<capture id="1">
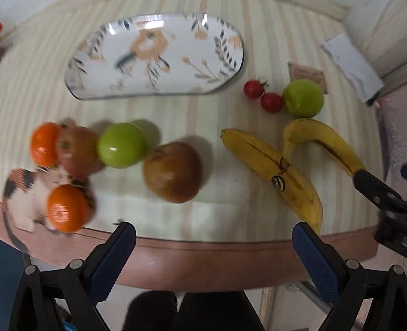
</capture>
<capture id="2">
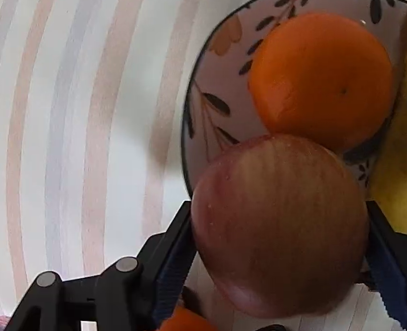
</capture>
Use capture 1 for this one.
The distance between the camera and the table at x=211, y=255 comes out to twenty-three centimetres.
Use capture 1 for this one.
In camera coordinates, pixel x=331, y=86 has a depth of twenty-six centimetres.
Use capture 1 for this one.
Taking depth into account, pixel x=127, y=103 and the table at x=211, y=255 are twenty-four centimetres apart.
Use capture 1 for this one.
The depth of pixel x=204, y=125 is twenty-five centimetres.
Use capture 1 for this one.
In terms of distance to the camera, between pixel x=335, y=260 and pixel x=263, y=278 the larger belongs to pixel x=263, y=278.
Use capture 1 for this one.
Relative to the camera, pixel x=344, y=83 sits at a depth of twenty-six centimetres.
